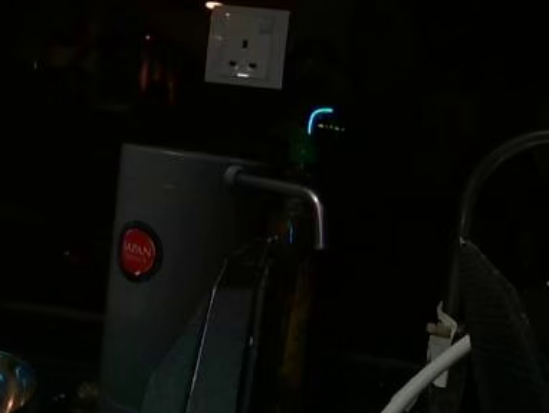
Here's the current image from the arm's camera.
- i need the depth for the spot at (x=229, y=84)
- About 58.6 cm.
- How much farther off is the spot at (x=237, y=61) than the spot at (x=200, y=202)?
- About 12.8 cm.
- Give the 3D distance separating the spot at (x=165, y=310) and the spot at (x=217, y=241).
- About 6.6 cm.
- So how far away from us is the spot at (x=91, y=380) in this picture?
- About 58.1 cm.
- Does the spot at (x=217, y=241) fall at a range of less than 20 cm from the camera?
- No.
